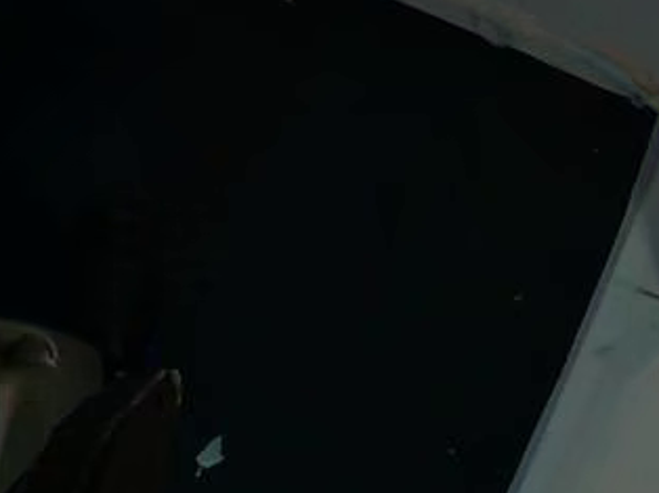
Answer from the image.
If I'm looking through this camera, how far away is the spot at pixel (607, 53) (inches)? -> 24.1 in.
If I'm looking through this camera, how far away is the spot at pixel (601, 422) (inches)? -> 26.0 in.
If I'm looking through this camera, how far away is the spot at pixel (194, 200) (inches)? -> 24.4 in.
If I'm looking through this camera, how far away is the spot at pixel (185, 217) (inches)? -> 24.5 in.
If I'm looking through this camera, how far away is the spot at pixel (164, 336) (inches)? -> 24.5 in.
If I'm looking through this camera, how far away is the spot at pixel (605, 290) (inches)? -> 26.1 in.
Compute the depth of the spot at pixel (515, 3) in camera coordinates. Give it in inches. -> 23.6 in.
How much distance lies between the spot at pixel (194, 200) and the spot at pixel (515, 3), point to point (inches)? -> 10.5 in.
